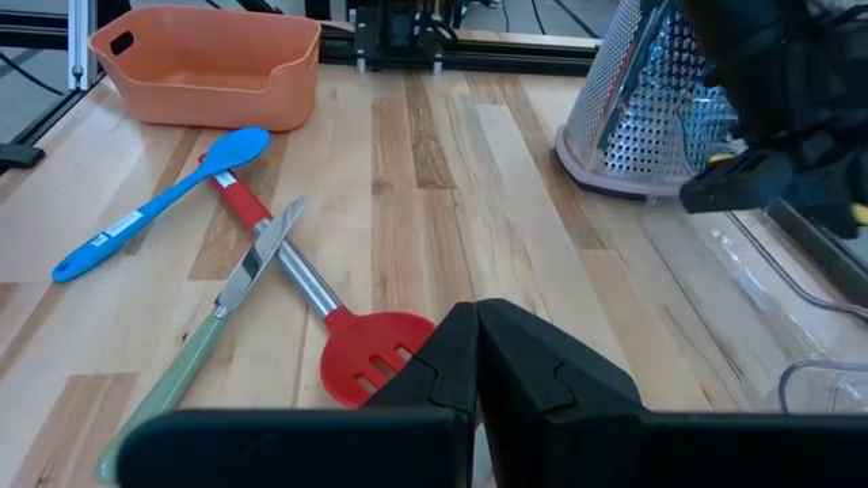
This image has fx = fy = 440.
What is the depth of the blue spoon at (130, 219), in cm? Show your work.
Actual size ≈ 20.2 cm
Edges: (51, 274), (263, 130)
Size in pixels = sqrt((263 - 51)^2 + (274 - 130)^2) = 256 px
Depth = focal length * actual size / size in pixels = 440 * 20.2 / 256 = 34.7 cm
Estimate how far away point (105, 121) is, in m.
0.46
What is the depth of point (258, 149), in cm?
40.1
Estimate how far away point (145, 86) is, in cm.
42.5
